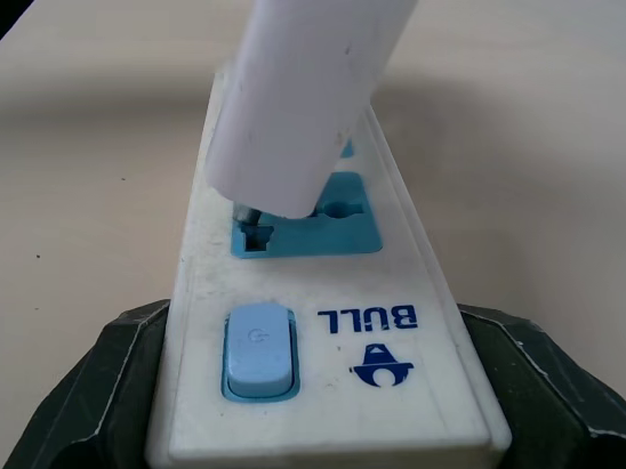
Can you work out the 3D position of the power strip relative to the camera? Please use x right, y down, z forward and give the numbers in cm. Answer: (1.9, 2.1, 6.8)
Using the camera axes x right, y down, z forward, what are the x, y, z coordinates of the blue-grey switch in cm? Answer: (-0.2, 1.0, 7.6)
